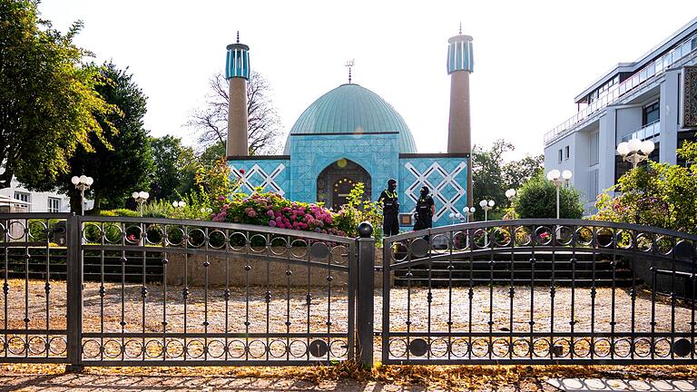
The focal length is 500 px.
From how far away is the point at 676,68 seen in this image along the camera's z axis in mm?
24281

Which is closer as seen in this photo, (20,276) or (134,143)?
(20,276)

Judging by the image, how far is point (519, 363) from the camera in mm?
4250

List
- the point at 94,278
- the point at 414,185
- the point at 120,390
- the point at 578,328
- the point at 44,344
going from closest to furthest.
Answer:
the point at 120,390
the point at 44,344
the point at 578,328
the point at 94,278
the point at 414,185

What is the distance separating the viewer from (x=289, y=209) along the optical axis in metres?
11.2

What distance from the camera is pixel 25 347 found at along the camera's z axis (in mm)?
4238

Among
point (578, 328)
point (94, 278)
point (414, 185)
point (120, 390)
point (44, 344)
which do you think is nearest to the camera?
point (120, 390)

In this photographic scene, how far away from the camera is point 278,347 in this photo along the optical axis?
5086mm

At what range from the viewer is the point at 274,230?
428 centimetres

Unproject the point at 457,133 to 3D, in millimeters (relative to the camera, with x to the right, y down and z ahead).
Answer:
(6456, -3670, 29500)

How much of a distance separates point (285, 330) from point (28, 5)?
10.9m

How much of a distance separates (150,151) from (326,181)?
1106cm

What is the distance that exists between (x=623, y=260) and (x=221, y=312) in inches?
356

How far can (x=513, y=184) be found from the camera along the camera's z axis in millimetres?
51594

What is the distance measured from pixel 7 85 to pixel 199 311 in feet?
26.9

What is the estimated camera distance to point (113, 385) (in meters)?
3.94

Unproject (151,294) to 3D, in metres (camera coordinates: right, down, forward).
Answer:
(-3.50, 1.75, 8.86)

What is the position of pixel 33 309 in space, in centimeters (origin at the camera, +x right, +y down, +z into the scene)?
(-458, 166, 726)

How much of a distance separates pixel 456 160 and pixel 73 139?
60.0 feet

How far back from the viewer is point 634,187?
413 inches

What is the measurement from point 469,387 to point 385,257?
4.02ft

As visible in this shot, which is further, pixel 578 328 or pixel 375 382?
pixel 578 328

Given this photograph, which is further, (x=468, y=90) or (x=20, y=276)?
(x=468, y=90)
